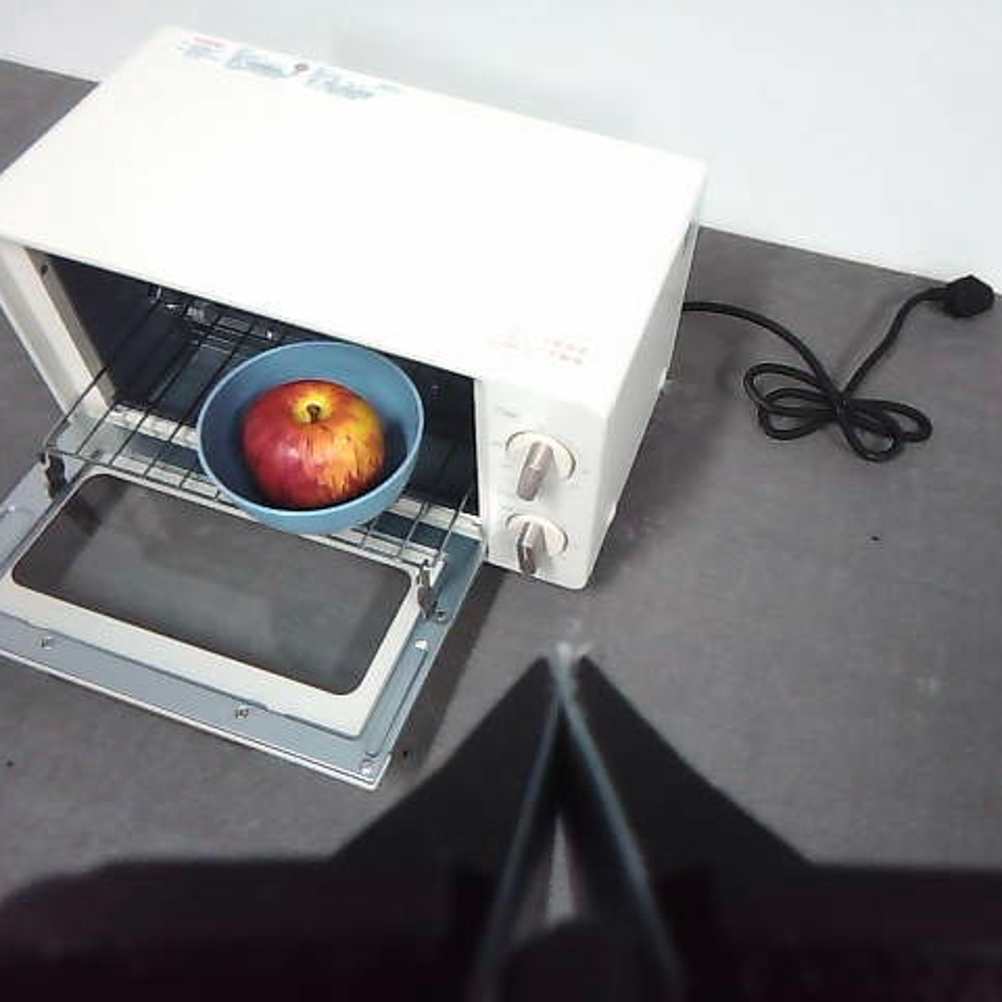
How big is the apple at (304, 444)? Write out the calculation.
Real span ~ 7.2 cm
Edge pixels: (243, 444), (383, 444)
Span in pixels = 383 - 243 = 140 px
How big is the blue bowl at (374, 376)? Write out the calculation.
Real span ~ 11.9 cm
Edge pixels: (197, 438), (420, 438)
Span in pixels = 420 - 197 = 223 px
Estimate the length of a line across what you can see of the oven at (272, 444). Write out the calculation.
Real span ~ 39.2 cm
Edge pixels: (199, 726), (368, 77)
Span in pixels = sqrt((368 - 199)**2 + (726 - 77)**2) = 671 px
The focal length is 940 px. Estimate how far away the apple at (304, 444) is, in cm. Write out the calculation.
Distance = focal length * real span / span in pixels = 940 * 7.2 / 140 = 48.3 cm
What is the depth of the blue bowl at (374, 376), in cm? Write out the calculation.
Distance = focal length * real span / span in pixels = 940 * 11.9 / 223 = 50.2 cm
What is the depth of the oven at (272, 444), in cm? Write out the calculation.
Distance = focal length * real span / span in pixels = 940 * 39.2 / 671 = 54.9 cm
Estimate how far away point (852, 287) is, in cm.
81.4
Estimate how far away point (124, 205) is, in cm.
49.5
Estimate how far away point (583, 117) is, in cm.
79.1
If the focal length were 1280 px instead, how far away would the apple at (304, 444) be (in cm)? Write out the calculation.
Distance = focal length * real span / span in pixels = 1280 * 7.2 / 140 = 65.8 cm
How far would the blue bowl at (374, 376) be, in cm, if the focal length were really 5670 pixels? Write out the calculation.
Distance = focal length * real span / span in pixels = 5670 * 11.9 / 223 = 302.6 cm
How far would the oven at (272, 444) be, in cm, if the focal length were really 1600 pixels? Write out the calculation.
Distance = focal length * real span / span in pixels = 1600 * 39.2 / 671 = 93.5 cm
